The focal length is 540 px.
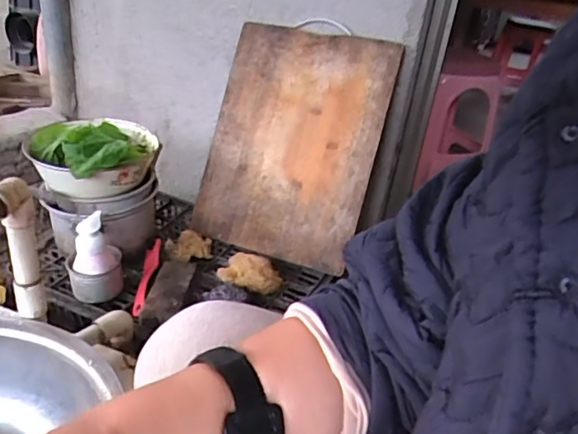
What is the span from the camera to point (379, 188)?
38.28 inches

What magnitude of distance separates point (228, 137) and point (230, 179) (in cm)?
7.6

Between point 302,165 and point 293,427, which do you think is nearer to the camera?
point 293,427

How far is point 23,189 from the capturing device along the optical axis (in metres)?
0.512

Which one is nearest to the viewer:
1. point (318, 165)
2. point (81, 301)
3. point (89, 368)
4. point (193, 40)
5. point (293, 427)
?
point (293, 427)

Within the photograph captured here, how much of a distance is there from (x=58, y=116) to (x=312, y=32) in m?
0.635

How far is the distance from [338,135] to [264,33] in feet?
0.728

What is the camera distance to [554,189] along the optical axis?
14.9 cm

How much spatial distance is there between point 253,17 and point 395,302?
790 mm

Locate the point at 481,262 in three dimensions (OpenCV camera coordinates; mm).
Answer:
(76, 18, 213)

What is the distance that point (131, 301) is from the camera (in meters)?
0.836

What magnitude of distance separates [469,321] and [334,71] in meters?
0.732

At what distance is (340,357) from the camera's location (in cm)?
32.7

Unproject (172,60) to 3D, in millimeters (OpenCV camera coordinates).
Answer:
(-228, -308, 1056)

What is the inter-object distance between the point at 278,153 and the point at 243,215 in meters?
0.124

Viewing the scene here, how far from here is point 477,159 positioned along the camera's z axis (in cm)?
33.0

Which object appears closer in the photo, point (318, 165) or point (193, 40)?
point (318, 165)

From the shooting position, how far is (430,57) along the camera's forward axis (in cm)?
92.4

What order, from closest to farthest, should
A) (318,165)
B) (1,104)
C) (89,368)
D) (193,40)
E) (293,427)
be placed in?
1. (293,427)
2. (89,368)
3. (318,165)
4. (193,40)
5. (1,104)

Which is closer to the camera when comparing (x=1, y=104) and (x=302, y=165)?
(x=302, y=165)

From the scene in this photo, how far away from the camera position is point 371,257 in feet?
1.076

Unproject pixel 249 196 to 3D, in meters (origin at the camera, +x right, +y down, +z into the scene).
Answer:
(-0.069, -0.036, 0.941)

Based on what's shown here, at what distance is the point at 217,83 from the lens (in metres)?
1.071
